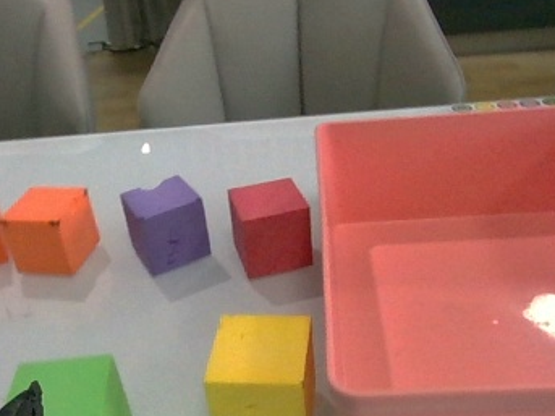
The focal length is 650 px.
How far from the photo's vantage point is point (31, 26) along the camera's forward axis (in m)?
1.008

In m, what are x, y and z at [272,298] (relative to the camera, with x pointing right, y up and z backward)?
(-0.005, -0.076, -0.539)

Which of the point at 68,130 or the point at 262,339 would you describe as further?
the point at 68,130

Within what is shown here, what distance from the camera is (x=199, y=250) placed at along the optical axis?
586mm

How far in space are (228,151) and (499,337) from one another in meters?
0.419

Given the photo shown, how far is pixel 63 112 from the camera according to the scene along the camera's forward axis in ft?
3.297

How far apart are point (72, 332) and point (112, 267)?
0.298 feet

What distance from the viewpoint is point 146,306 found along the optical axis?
54.0 centimetres

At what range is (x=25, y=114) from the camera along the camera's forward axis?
1.051 m

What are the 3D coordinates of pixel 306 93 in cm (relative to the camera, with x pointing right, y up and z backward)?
(4.5, 18.2, -104.8)

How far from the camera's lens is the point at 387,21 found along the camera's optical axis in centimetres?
98.9

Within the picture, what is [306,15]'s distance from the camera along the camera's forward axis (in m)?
1.017

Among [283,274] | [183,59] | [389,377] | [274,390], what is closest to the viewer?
[274,390]

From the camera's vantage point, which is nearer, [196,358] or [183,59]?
[196,358]

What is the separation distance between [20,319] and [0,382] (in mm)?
76

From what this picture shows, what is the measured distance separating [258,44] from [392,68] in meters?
0.207

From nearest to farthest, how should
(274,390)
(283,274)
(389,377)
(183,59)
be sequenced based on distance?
(274,390) → (389,377) → (283,274) → (183,59)

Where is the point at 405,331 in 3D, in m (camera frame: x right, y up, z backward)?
(0.096, -0.093, -0.489)

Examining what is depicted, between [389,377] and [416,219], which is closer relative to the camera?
[389,377]

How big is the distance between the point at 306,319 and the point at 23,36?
31.97 inches

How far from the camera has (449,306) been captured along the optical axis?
20.07 inches

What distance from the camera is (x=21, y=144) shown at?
0.862m

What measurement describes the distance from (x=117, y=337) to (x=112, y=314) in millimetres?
31
